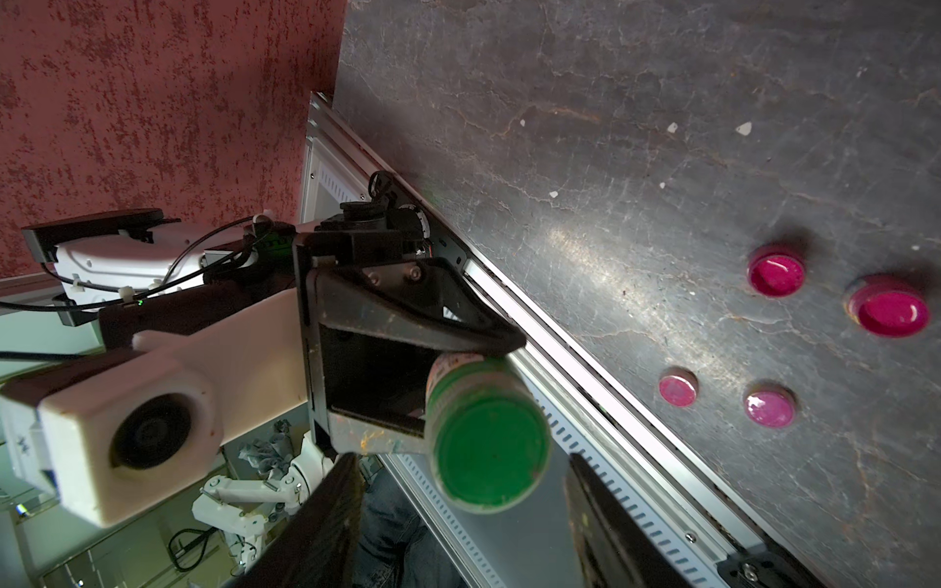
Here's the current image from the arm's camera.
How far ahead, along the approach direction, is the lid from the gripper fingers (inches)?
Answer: roughly 7.3 in
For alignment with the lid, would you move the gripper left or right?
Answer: right
